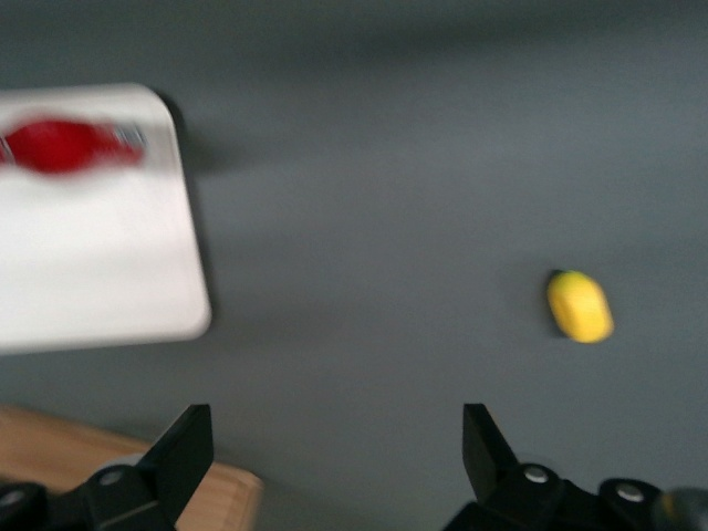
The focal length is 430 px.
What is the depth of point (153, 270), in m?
0.464
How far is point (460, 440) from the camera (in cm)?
53.9
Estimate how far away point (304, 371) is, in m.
0.506
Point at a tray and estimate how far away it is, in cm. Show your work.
Position in the image: (100, 266)
Opposite edges: (89, 88), (105, 344)
Apparent size = sqrt((105 - 89)^2 + (344 - 88)^2) = 256 px
Real size: about 27.7 cm
Distance = focal length * real size / apparent size = 430 * 27.7 / 256 = 46.5 cm
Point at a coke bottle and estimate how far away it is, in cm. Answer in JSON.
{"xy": [66, 146], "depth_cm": 30.3}
